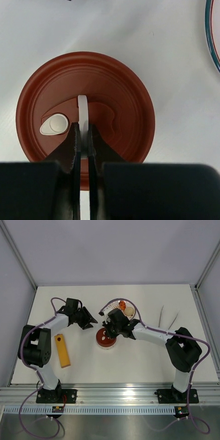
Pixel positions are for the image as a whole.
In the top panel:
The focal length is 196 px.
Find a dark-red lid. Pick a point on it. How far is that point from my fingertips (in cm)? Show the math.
Where the fingertips would meet: at (84, 127), depth ≈ 14.9 cm
Dark-red lid: at (125, 100), depth ≈ 14.3 cm
Forward = object depth - fingertip depth = 14.3 - 14.9 = -0.6 cm
Right of the fingertips ≈ 3.0 cm
Down from the fingertips ≈ -2.1 cm
Total distance = √(forward² + right² + down²) = √((-0.6)² + 3.0² + (-2.1)²) = 3.7 cm
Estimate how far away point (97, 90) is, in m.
0.147
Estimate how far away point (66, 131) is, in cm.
15.7
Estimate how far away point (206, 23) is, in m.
0.174
